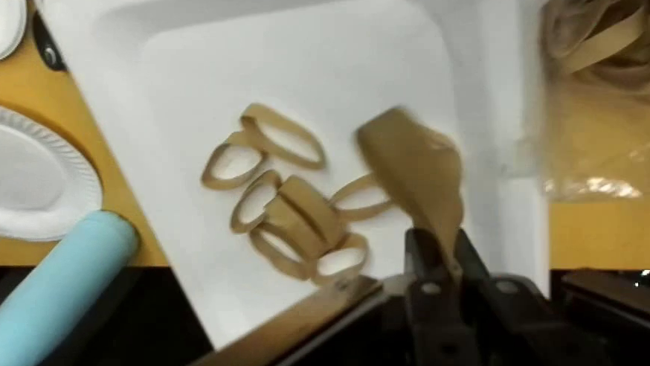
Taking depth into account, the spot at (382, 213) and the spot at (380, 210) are 4 mm apart.
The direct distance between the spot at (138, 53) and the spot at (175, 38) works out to 29 mm.
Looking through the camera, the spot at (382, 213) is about 343 mm away.
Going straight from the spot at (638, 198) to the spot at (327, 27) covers 324 mm.
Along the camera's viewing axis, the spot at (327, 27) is 286 mm out.
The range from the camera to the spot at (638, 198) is 451 mm.
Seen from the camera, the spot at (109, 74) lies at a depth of 342 mm.
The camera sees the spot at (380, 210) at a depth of 340 mm.
